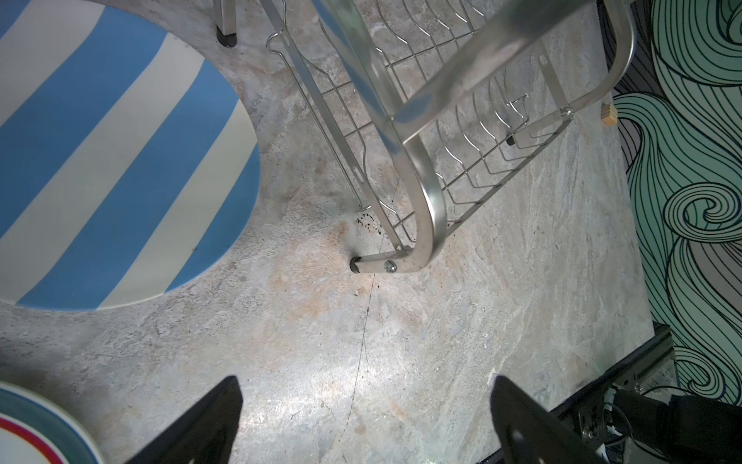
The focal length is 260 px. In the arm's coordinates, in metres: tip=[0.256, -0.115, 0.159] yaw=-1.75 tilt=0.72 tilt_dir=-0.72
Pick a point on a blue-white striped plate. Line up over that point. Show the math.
Blue-white striped plate: pixel (101, 160)
Where the gripper would land: (292, 322)
Offset right in the image ≈ -0.139 m
Offset up in the image ≈ 0.114 m
Image right, in the arm's axes = (cos(yaw), sin(yaw)) = (cos(-1.75), sin(-1.75)) = (-0.178, -0.984)
Image up, in the arm's axes = (-sin(yaw), cos(yaw)) = (0.984, -0.178)
Move = offset right * image right + offset up * image up = -0.139 * (-0.178, -0.984) + 0.114 * (0.984, -0.178) = (0.137, 0.116) m
Goal = tip + move = (0.256, -0.115) + (0.137, 0.116) = (0.393, 0.001) m
Length of the move = sqrt(0.137^2 + 0.116^2) = 0.180 m
Already lined up (within 0.02 m)? 0.180 >= 0.02, so no
